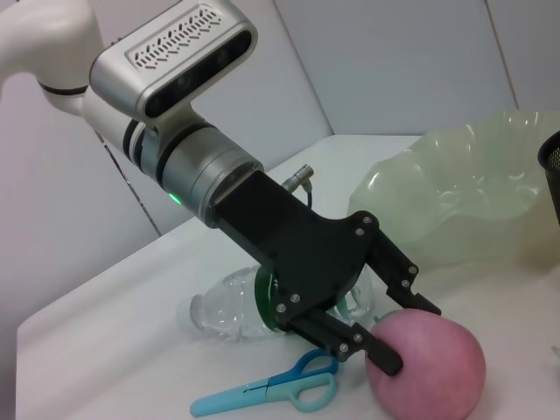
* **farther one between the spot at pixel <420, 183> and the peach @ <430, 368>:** The spot at pixel <420, 183>.
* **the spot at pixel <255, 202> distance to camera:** 0.332 m.
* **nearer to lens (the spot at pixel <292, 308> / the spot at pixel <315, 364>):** The spot at pixel <292, 308>.
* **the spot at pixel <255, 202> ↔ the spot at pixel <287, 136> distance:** 0.624 m.
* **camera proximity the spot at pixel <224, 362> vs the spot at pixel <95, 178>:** The spot at pixel <224, 362>.
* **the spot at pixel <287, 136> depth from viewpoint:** 0.942 m.
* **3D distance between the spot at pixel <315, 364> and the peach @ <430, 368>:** 0.135 m.
